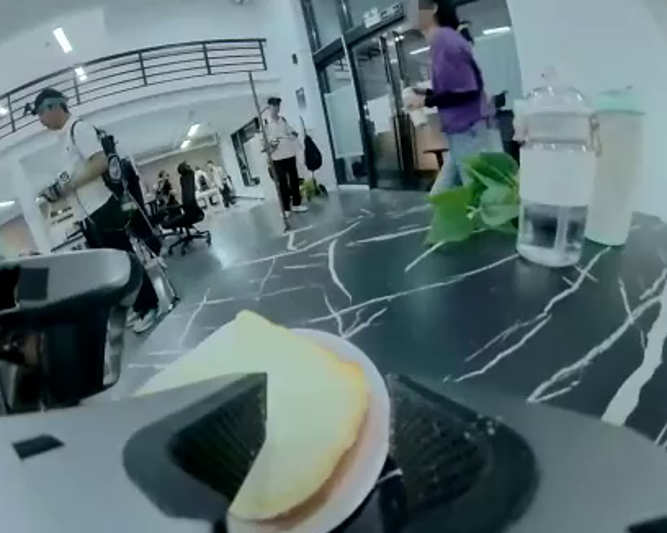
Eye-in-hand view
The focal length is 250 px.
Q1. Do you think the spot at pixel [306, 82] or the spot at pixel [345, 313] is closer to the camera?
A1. spot at pixel [345, 313]

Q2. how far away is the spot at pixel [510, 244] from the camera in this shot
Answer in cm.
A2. 28.8

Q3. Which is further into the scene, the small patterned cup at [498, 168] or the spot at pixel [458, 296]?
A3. not in frame

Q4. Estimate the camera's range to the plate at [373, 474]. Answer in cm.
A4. 9.5

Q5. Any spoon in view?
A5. no

